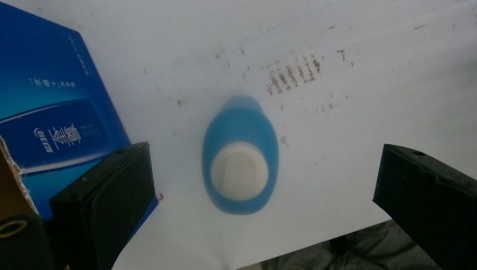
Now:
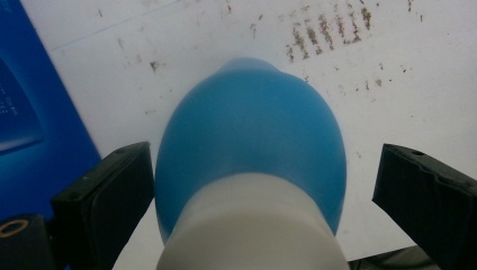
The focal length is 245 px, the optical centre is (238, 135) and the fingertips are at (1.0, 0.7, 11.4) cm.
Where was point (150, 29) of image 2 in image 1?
[177, 80]
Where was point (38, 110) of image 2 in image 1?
[109, 135]
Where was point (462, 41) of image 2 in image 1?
[381, 77]
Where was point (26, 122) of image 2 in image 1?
[104, 142]
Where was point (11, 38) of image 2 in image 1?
[94, 91]
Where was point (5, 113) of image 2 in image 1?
[95, 136]
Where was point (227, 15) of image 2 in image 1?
[227, 68]
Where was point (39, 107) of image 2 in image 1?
[109, 133]
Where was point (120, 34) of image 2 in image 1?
[158, 83]
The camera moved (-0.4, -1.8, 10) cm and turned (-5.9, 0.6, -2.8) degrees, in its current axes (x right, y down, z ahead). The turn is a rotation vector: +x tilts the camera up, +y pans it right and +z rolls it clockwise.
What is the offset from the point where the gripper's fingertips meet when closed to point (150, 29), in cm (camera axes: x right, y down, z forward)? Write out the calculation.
In image 1: (177, 80)
Lens distortion: small
Without the rotation = (177, 80) rotated by (5.9, -0.6, 2.8) degrees = (176, 49)
Parallax in x = 176 - 150 = 26 px
Pixels from centre = 176 - 238 = -62 px
Depth = (focal length * move right - pixels from centre * move ahead) / parallax = (245 * (-0.4) - (-62) * 10) / 26 = (-98 - (-620)) / 26 = 522 / 26 = 20.1 cm
Right of the camera = (x - centre x) * depth / focal length = (150 - 238) * 20.1 / 245 = -7.2 cm
Down from the camera = (y - centre y) * depth / focal length = (29 - 135) * 20.1 / 245 = -8.7 cm
From the fingertips = (right, down, depth) - fingertips = (-7.2, -8.7, 20.1) - (1.0, 0.7, 11.4) = (-8.2, -9.4, 8.7) cm
Between the fingers? no
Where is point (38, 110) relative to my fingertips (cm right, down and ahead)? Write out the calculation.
In image 1: (109, 135)
Lens distortion: small
Without the rotation = (109, 135) rotated by (5.9, -0.6, 2.8) degrees = (106, 103)
Parallax in x = 106 - 38 = 68 px
Pixels from centre = 106 - 238 = -132 px
Depth = (focal length * move right - pixels from centre * move ahead) / parallax = (245 * (-0.4) - (-132) * 10) / 68 = (-98 - (-1320)) / 68 = 1222 / 68 = 18.0 cm
Right of the camera: about -14.9 cm
Down from the camera: about -1.8 cm
From the fingertips = (right, down, depth) - fingertips = (-14.9, -1.8, 18.0) - (1.0, 0.7, 11.4) = (-15.9, -2.5, 6.6) cm
Between the fingers? no
